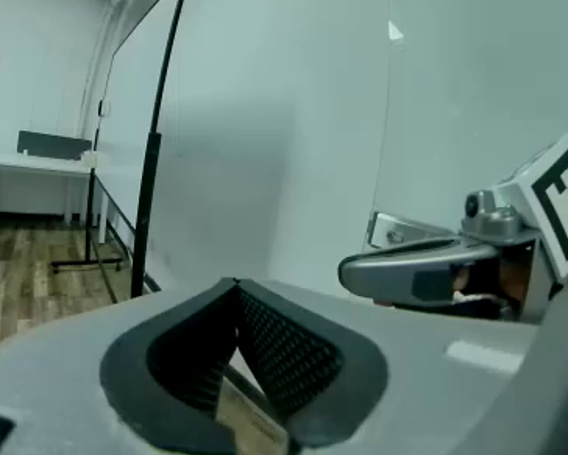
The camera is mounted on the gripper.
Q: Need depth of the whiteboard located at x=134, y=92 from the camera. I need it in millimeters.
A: I'd say 676 mm.
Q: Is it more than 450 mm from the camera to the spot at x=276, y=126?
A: yes
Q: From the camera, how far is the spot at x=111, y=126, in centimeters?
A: Its depth is about 92.9 cm.
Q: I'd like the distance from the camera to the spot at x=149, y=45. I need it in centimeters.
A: Depth: 60.0 cm.
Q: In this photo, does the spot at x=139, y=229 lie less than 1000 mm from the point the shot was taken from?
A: yes
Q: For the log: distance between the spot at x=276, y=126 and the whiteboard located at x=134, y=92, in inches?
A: About 23.4 in, straight-line.
